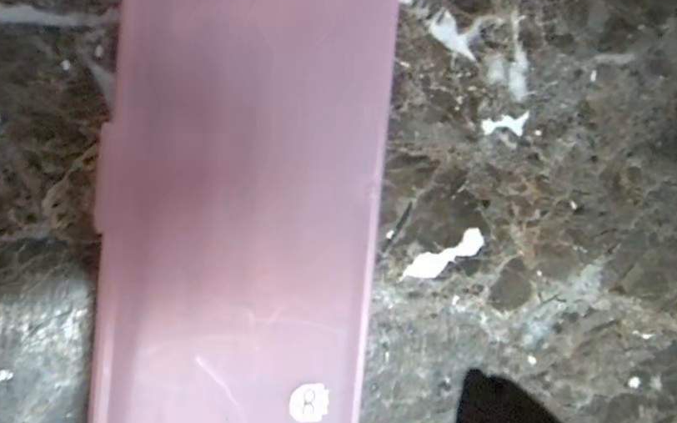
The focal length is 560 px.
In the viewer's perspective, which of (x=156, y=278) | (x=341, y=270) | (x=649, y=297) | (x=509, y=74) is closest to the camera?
(x=156, y=278)

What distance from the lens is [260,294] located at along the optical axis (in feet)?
0.55

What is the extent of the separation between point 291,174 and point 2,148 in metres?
0.08

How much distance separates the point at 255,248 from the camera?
164mm

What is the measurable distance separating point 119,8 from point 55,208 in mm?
52

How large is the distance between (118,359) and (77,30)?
0.08 metres

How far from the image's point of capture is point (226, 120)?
6.00 inches

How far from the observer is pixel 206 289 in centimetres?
16.0

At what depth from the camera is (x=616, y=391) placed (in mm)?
248

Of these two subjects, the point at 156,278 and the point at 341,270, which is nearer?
the point at 156,278

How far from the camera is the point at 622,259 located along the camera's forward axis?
0.24m

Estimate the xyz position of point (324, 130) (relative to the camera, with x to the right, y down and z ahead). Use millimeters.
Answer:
(-5, -22, 165)

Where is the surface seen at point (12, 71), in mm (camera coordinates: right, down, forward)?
(-81, -31, 123)

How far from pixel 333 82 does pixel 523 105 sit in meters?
0.07

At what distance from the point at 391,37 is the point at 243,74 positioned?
48 mm

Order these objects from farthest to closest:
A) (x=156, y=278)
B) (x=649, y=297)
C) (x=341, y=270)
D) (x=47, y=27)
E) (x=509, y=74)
(x=649, y=297) → (x=509, y=74) → (x=341, y=270) → (x=156, y=278) → (x=47, y=27)

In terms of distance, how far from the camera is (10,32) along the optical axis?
0.397ft

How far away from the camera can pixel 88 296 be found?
0.480ft

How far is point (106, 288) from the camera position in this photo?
14.7cm

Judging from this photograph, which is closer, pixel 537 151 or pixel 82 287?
pixel 82 287

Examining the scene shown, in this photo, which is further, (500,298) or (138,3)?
(500,298)

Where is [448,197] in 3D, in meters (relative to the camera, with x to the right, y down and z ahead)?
(0.033, -0.006, 0.196)
